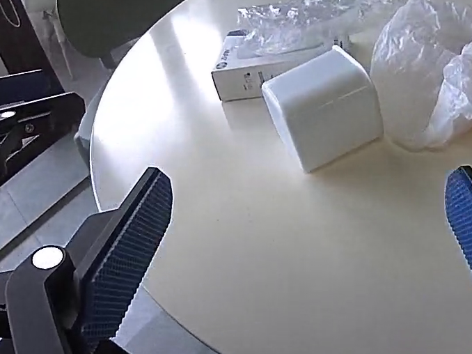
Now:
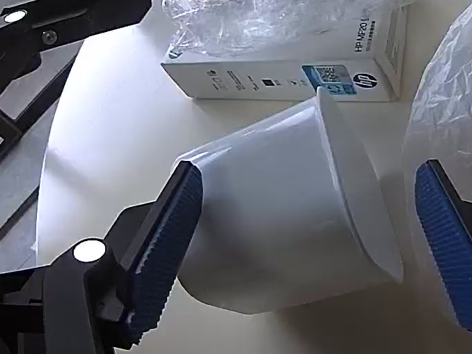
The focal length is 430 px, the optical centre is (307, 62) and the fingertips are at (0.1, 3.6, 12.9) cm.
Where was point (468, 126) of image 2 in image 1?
[399, 56]
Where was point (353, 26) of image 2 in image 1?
[331, 41]
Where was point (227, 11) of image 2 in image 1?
[265, 33]
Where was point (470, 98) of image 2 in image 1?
[398, 46]
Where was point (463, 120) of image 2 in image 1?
[396, 54]
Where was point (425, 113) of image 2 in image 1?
[374, 61]
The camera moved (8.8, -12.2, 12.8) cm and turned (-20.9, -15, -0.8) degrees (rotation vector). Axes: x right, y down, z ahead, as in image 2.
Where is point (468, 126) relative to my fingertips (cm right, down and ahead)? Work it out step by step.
In image 1: (399, 56)
Lens distortion: significant, but it mostly cancels in the depth
Corrected for the turn = (399, 56) rotated by (20.9, 15, 0.8) degrees = (543, -117)
Disparity in y = -117 - 126 = -243 px
Pixels from centre = -117 - 62 = -179 px
Depth = (focal length * move down - pixels from centre * move ahead) / disparity = (430 * (-12.2) - (-179) * 12.8) / (-243) = (-5246 - (-2291.2)) / (-243) = -2954.8 / (-243) = 12.2 cm
Right of the camera ≈ 4.8 cm
Down from the camera ≈ 1.9 cm
Offset = (right, down, depth) - fingertips = (4.8, 1.9, 12.2) - (0.1, 3.6, 12.9) = (4.7, -1.7, -0.7) cm
Between the fingers? no
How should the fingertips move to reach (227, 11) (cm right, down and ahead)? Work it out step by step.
In image 1: (265, 33)
Lens distortion: small
Corrected for the turn = (265, 33) rotated by (20.9, 15, 0.8) degrees = (383, -138)
Disparity in x = 383 - 227 = 156 px
Pixels from centre = 383 - 307 = 76 px
Depth = (focal length * move right - pixels from centre * move ahead) / disparity = (430 * 8.8 - 76 * 12.8) / 156 = (3784 - 972.8) / 156 = 2811.2 / 156 = 18.0 cm
Right of the camera = (x - centre x) * depth / focal length = (227 - 307) * 18.0 / 430 = -3.3 cm
Down from the camera = (y - centre y) * depth / focal length = (11 - 62) * 18.0 / 430 = -2.1 cm
Offset = (right, down, depth) - fingertips = (-3.3, -2.1, 18.0) - (0.1, 3.6, 12.9) = (-3.4, -5.7, 5.1) cm
Between the fingers? no
